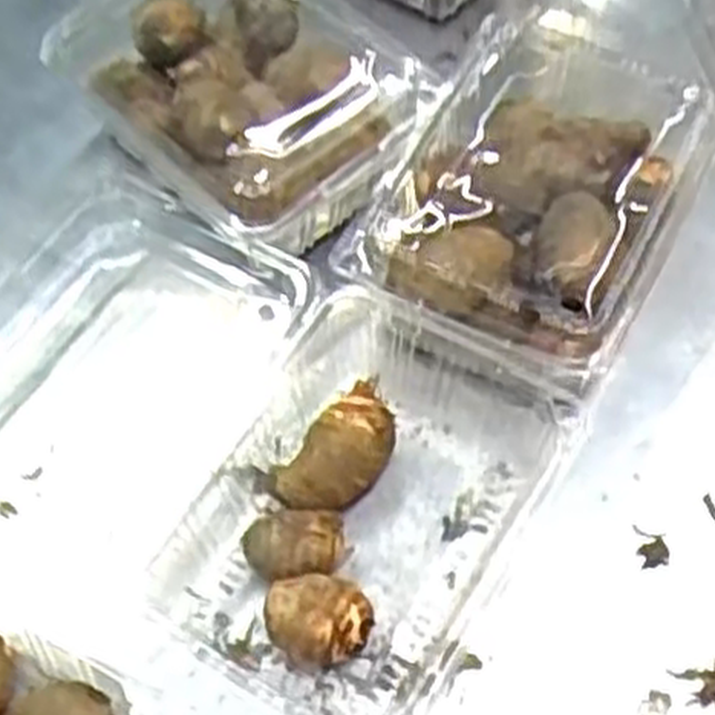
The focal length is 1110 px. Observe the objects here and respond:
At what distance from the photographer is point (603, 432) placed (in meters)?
0.512

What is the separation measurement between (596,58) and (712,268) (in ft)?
0.392

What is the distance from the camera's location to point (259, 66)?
595 mm

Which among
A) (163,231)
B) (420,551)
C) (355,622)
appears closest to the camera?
(355,622)

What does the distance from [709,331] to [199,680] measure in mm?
296

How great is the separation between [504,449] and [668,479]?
7.5 centimetres

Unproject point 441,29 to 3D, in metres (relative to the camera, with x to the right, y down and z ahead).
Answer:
(0.050, -0.192, 0.658)

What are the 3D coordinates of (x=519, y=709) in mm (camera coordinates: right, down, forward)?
(66, 144, 444)

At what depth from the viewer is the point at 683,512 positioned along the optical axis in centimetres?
48.6

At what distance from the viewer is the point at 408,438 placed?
512mm

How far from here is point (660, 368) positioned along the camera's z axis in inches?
21.18

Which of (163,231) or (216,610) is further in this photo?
(163,231)

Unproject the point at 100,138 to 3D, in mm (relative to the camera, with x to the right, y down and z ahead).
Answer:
(-141, -120, 616)

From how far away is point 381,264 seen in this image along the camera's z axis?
493mm

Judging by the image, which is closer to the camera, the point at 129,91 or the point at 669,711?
the point at 669,711

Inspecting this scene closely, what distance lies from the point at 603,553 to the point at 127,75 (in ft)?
1.087

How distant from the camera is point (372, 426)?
1.568 ft

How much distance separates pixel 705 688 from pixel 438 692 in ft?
0.359

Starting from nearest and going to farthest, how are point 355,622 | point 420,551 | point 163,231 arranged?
point 355,622 < point 420,551 < point 163,231

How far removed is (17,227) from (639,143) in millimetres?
322

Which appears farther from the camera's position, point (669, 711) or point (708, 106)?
point (708, 106)

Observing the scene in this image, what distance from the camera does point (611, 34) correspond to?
652 mm

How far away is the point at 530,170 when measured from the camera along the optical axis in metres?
0.519
